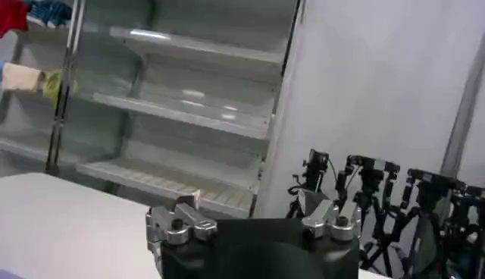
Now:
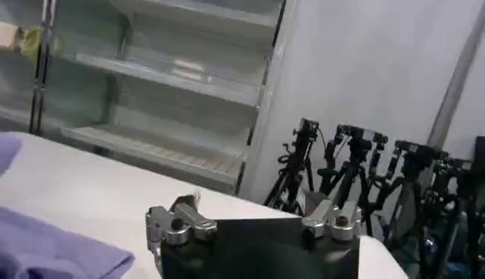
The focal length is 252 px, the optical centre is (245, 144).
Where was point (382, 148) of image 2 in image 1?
[394, 177]
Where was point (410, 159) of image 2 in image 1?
[425, 189]
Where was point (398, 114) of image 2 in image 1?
[408, 142]
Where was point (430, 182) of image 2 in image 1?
[448, 213]
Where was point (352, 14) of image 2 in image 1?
[355, 47]
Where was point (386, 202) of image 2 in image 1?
[403, 234]
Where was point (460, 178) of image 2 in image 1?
[480, 208]
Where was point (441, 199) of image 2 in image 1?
[462, 229]
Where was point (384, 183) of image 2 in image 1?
[399, 213]
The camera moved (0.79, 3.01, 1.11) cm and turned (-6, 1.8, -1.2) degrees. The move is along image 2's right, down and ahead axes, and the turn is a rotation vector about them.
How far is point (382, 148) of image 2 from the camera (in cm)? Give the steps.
Same point in image 1: (394, 177)
Lens distortion: small
Corrected for the turn = (394, 177) rotated by (6, -1.8, 1.2) degrees = (382, 153)
Parallax in y = 153 - 148 = 5 px, too small to triangulate
Depth by eye ≈ 126.8 cm
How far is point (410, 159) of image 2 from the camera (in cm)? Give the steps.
Same point in image 1: (425, 189)
Lens distortion: small
Corrected for the turn = (425, 189) rotated by (6, -1.8, 1.2) degrees = (410, 165)
Parallax in y = 165 - 159 = 6 px, too small to triangulate
Depth by eye ≈ 117.3 cm
